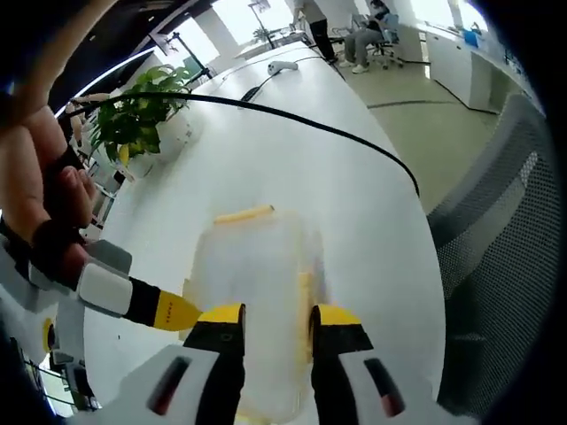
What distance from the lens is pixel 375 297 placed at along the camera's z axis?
0.154m

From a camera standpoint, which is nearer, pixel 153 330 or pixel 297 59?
pixel 153 330

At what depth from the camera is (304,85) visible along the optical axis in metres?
0.422

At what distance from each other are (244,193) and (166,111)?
1.354 feet

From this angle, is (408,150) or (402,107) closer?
(408,150)

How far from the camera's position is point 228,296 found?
21.5 cm

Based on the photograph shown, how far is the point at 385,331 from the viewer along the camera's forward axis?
13.3 cm

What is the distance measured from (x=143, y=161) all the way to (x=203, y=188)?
1.547ft

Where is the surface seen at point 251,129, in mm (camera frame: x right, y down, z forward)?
(-67, -202, 388)

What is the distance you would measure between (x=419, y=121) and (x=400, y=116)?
0.632ft

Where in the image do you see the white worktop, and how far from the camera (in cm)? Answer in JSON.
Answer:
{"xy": [292, 168], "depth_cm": 27.6}

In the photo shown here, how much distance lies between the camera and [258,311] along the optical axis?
0.629ft

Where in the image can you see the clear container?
(257, 292)

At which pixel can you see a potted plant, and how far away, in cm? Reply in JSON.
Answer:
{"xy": [142, 115], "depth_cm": 35.1}

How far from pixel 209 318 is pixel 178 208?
331 mm

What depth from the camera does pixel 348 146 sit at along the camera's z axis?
255 millimetres

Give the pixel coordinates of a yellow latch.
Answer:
(244, 214)

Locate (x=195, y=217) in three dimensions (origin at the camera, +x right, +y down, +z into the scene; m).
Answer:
(-0.155, -0.003, 0.317)

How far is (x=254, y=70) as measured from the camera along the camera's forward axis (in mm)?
749

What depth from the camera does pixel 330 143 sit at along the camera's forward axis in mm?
271

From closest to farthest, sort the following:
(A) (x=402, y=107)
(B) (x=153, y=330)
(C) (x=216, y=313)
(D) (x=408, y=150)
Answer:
(C) (x=216, y=313) → (B) (x=153, y=330) → (D) (x=408, y=150) → (A) (x=402, y=107)
